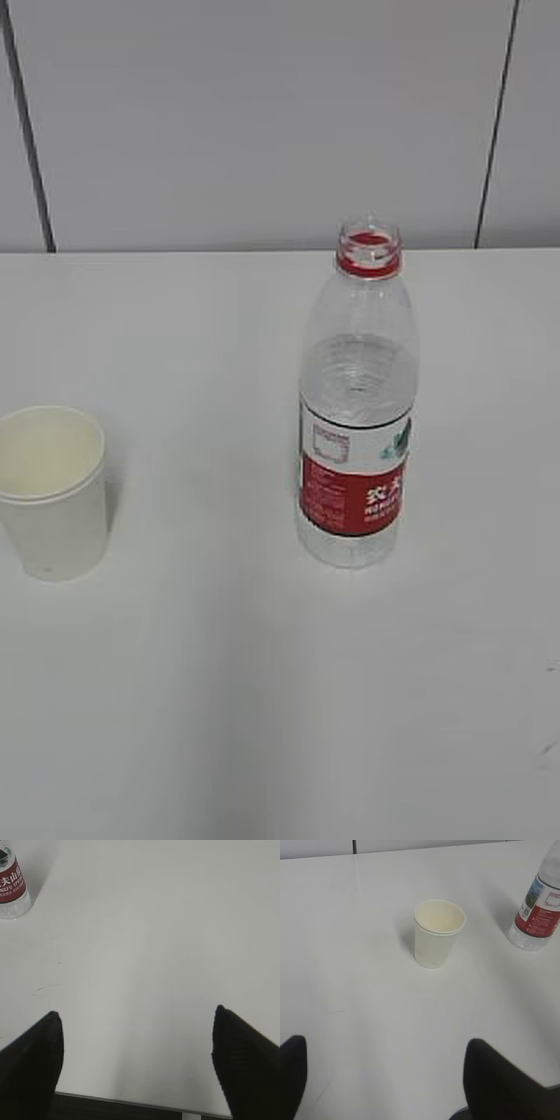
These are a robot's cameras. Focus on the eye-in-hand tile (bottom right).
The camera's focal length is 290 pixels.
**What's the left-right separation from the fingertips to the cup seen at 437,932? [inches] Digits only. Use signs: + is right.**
2.6

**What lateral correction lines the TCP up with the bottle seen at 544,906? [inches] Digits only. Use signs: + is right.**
8.8

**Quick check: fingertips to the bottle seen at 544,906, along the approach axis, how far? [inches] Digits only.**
12.9

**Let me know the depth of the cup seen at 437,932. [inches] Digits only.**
15.1

